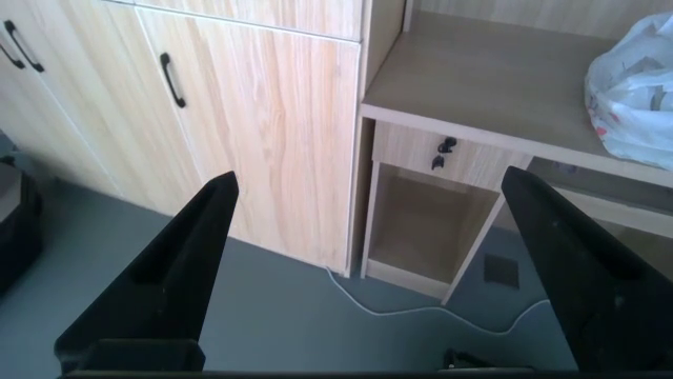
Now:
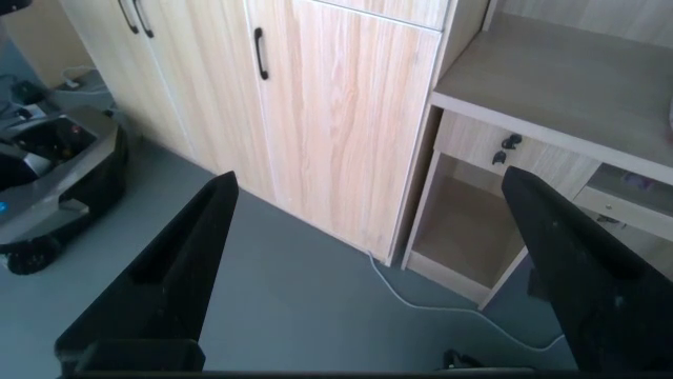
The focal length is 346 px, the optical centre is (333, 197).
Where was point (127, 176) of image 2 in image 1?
[45, 226]
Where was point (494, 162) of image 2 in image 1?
[434, 167]
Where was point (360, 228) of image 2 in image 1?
[312, 246]
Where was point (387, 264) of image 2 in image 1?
[346, 276]
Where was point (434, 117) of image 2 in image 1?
[367, 128]
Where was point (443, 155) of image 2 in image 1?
[382, 164]
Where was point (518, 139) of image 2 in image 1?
[453, 142]
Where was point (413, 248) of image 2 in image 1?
[370, 257]
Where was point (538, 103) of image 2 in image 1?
[467, 103]
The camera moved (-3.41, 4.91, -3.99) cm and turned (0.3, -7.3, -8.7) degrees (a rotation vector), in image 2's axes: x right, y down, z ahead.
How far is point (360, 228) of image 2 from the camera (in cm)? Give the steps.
Match in image 1: (312, 246)
Lens distortion: small
Without the rotation = (312, 246) rotated by (-0.3, 7.3, 8.7) degrees = (349, 247)
Shift in y = 247 - 228 = 19 px
Pixels from centre = 247 - 197 = 50 px
Depth = (focal length * move down - pixels from centre * move ahead) / shift = (346 * 4.91 - 50 * (-3.99)) / 19 = (1698.86 - (-199.5)) / 19 = 1898.36 / 19 = 99.9 cm
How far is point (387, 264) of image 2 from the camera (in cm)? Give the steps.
Match in image 1: (346, 276)
Lens distortion: small
Without the rotation = (346, 276) rotated by (-0.3, 7.3, 8.7) degrees = (378, 283)
Shift in y = 283 - 264 = 19 px
Pixels from centre = 283 - 197 = 86 px
Depth = (focal length * move down - pixels from centre * move ahead) / shift = (346 * 4.91 - 86 * (-3.99)) / 19 = (1698.86 - (-343.14)) / 19 = 2042 / 19 = 107.5 cm
